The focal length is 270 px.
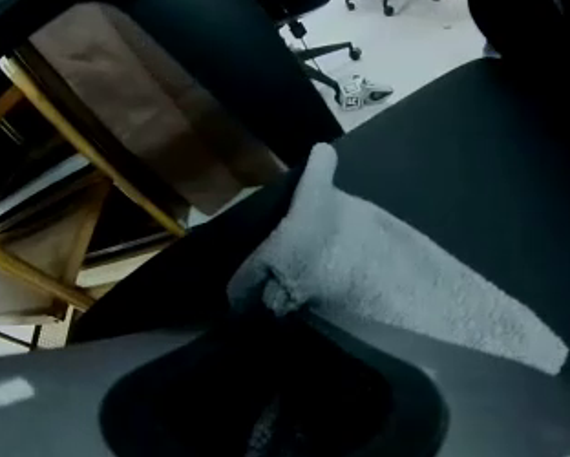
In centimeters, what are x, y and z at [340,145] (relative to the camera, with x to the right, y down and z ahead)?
(3.8, -5.5, 17.8)

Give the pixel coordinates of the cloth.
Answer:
(402, 273)

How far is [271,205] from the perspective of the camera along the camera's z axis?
17.7 cm

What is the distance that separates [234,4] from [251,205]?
0.123 meters

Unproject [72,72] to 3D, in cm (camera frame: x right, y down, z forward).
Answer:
(-36.1, -24.2, 34.3)

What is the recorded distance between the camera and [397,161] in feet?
0.536

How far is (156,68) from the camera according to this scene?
0.409 metres

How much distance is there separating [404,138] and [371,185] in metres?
0.045

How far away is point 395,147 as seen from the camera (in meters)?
0.168

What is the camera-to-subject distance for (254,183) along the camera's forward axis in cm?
66.1

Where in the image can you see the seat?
[558,196]

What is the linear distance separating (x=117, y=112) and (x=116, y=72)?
0.242ft

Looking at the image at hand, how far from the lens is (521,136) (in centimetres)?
14.8

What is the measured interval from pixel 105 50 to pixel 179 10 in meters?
0.391

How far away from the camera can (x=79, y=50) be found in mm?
328

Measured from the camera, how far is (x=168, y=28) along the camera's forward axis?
115 mm
